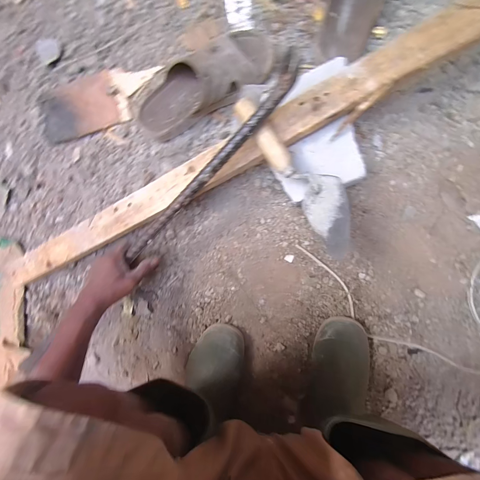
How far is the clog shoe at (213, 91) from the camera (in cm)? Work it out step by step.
Edges: (138, 122), (271, 41)
True size across the line of sight: about 29.1 cm
Size in pixels = sqrt((271 - 138)^2 + (122 - 41)^2) = 156 px
Focal length: about 260 px
Depth = focal length * true size / size in pixels = 260 * 29.1 / 156 = 48.5 cm
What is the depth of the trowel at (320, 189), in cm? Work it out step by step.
Edges: (242, 97), (347, 250)
True size across the line of sight: about 29.1 cm
Size in pixels = sqrt((347 - 242)^2 + (250 - 97)^2) = 186 px
Depth = focal length * true size / size in pixels = 260 * 29.1 / 186 = 40.7 cm
